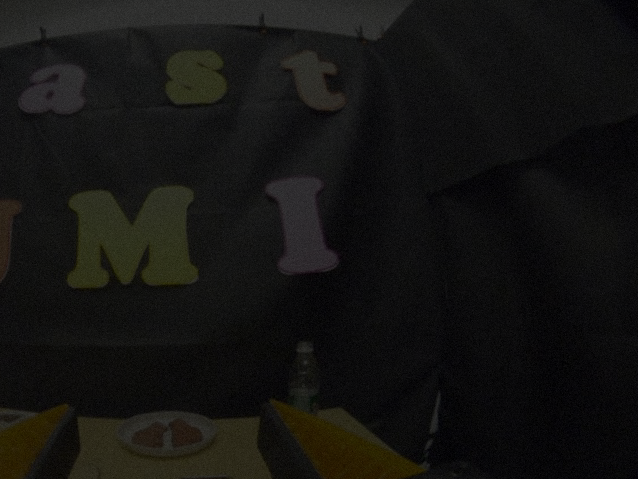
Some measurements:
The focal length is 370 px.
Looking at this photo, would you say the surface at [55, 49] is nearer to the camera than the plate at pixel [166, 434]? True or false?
false
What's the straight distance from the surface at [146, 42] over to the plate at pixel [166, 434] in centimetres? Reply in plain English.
The straight-line distance between the surface at [146, 42] and the plate at pixel [166, 434] is 128.8 cm.
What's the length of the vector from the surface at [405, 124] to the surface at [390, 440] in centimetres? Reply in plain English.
As the crow flies, the surface at [405, 124] to the surface at [390, 440] is 113.6 cm.
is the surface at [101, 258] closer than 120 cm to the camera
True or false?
true
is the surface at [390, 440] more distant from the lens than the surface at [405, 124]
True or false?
false
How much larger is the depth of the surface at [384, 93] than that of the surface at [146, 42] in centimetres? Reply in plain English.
The distance from the camera to the surface at [384, 93] exceeds that to the surface at [146, 42] by 23.8 cm.
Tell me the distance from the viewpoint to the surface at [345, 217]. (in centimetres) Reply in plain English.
The camera's distance to the surface at [345, 217] comes out to 105.4 cm.
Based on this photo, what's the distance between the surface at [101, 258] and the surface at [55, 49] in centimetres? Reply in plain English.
The distance separating the surface at [101, 258] and the surface at [55, 49] is roughly 86.8 cm.
